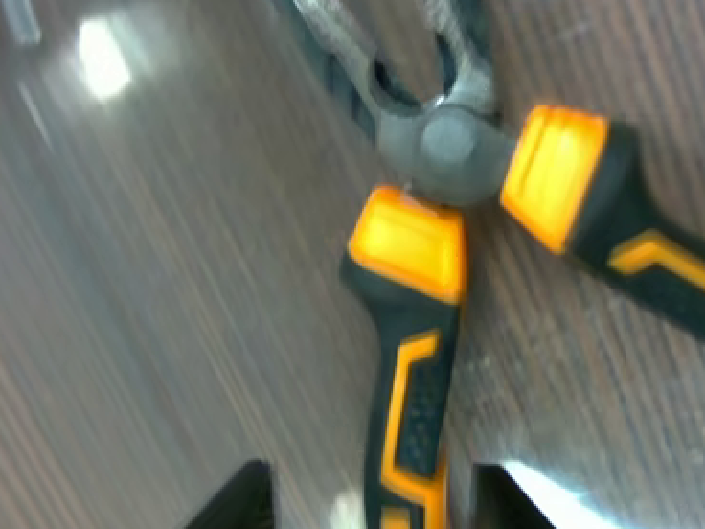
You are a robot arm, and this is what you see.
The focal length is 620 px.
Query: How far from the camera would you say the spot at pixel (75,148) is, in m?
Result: 0.136 m.
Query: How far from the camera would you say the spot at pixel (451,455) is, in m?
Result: 0.130 m.
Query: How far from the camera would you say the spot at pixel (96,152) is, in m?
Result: 0.134 m.
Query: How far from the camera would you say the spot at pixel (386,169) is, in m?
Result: 0.116 m.
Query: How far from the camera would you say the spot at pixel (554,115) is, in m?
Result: 0.089 m.
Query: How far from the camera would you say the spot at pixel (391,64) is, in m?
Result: 0.110 m.
